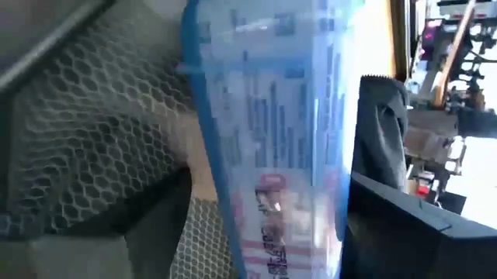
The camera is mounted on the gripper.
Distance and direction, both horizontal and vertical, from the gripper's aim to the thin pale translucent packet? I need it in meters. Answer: 0.005 left, 0.051 up
